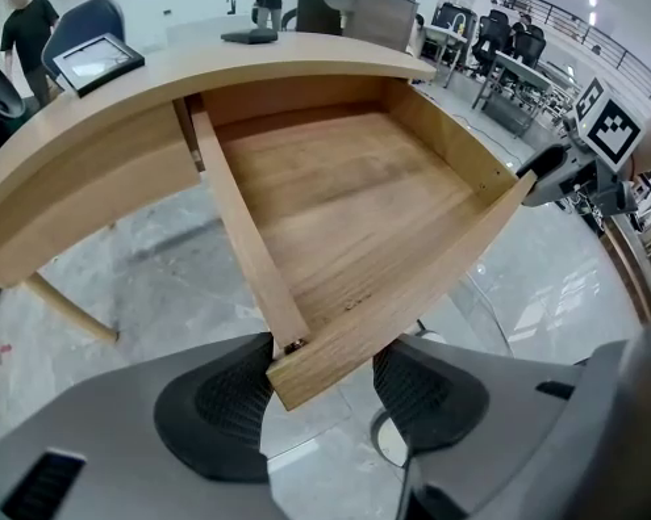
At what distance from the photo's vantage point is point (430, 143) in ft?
0.70

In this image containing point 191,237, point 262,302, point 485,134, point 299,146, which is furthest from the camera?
point 485,134

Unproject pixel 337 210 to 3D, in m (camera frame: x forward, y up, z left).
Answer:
(0.158, 0.040, -0.010)

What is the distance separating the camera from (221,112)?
0.535 ft

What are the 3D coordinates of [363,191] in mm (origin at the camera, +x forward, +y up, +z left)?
(170, 62, -35)

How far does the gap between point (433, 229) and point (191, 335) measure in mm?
528

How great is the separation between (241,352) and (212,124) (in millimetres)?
219

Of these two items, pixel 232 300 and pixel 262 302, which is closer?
pixel 262 302

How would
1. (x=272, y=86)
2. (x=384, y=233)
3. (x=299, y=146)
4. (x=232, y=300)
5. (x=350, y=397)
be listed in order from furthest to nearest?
(x=232, y=300) → (x=350, y=397) → (x=272, y=86) → (x=299, y=146) → (x=384, y=233)

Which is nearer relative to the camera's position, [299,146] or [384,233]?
[384,233]

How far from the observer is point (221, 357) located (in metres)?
0.07

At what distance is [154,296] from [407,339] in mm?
605

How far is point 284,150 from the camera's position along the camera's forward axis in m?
0.17

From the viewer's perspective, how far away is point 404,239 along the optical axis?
157 mm

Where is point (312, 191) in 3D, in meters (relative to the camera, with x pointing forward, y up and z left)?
(0.161, 0.059, 0.011)

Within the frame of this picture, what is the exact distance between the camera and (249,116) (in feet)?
0.58

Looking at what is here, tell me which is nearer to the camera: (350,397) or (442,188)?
(442,188)

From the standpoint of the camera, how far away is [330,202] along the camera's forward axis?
0.16 metres

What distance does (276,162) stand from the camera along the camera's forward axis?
0.548 ft

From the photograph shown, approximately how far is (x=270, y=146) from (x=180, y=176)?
4.77 inches

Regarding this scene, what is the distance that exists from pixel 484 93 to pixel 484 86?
11.77 inches

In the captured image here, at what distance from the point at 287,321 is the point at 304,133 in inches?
7.54

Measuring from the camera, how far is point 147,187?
173 millimetres
